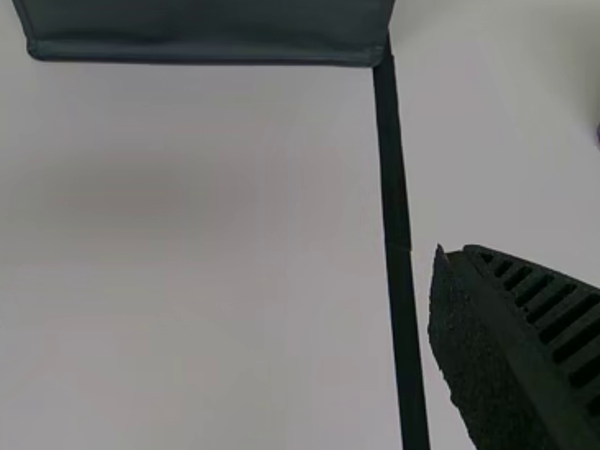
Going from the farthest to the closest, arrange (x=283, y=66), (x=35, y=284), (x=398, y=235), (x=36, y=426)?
(x=283, y=66) → (x=398, y=235) → (x=35, y=284) → (x=36, y=426)

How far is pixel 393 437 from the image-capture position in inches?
16.43

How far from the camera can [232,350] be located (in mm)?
432

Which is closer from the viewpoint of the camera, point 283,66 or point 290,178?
point 290,178

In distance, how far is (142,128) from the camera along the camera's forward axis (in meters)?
0.500

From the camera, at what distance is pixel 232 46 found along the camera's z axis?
524mm

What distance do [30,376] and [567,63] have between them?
1.612ft

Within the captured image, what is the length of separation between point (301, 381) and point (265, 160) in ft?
0.559

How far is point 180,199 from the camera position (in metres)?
0.476

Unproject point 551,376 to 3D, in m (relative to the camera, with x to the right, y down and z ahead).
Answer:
(0.031, 0.019, 0.081)

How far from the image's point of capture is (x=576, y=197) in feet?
1.654

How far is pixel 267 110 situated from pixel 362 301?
172mm

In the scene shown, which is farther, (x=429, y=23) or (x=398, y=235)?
(x=429, y=23)

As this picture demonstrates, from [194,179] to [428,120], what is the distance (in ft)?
0.631

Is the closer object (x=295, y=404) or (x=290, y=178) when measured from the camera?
(x=295, y=404)

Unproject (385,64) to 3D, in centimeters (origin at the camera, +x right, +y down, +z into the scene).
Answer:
(7.1, -13.4, 54.5)

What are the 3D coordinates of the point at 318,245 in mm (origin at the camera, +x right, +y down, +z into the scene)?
(12, 15, 470)

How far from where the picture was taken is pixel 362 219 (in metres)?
0.482

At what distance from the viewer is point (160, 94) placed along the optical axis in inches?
20.28

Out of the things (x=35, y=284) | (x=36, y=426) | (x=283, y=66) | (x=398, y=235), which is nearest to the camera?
(x=36, y=426)

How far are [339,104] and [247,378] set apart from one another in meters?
0.232

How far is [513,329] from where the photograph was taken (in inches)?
3.53

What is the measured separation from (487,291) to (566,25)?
0.554 m
